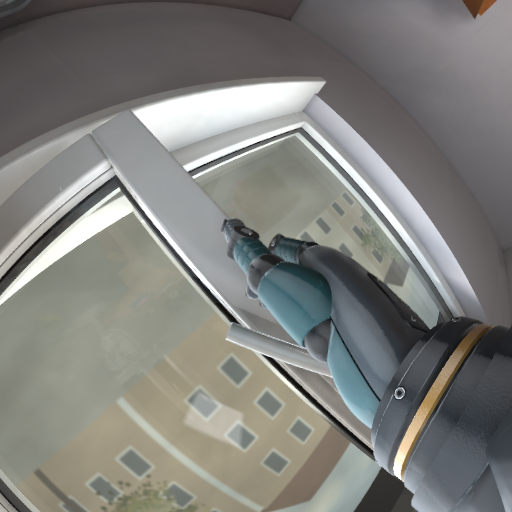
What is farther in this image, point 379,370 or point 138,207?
point 138,207

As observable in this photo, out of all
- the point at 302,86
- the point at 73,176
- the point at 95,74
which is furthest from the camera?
the point at 302,86

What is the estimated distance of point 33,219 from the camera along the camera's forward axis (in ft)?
0.69

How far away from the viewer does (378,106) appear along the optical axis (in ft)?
3.52

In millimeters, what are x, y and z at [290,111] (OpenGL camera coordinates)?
(116, 487, -759)

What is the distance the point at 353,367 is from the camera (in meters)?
0.07

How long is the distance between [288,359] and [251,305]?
0.07 metres

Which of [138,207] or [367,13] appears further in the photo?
[367,13]

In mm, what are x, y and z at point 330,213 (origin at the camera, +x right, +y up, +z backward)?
(997, 569, -3282)

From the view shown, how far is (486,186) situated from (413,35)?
1186mm

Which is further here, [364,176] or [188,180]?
[364,176]

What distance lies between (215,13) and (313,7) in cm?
102.7

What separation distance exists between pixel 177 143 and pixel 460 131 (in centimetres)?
185.3

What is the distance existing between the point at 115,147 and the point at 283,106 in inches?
23.84

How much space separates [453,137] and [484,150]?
254 millimetres

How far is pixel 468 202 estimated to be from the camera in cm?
122.1

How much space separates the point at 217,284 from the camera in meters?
0.24

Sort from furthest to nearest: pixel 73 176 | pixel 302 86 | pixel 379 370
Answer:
pixel 302 86, pixel 73 176, pixel 379 370

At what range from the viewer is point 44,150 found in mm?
240

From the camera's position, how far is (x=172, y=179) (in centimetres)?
25.9

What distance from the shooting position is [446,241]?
738mm

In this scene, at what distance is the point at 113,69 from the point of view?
42.2 cm

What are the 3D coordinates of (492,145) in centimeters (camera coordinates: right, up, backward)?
(162.5, 75.9, -109.1)
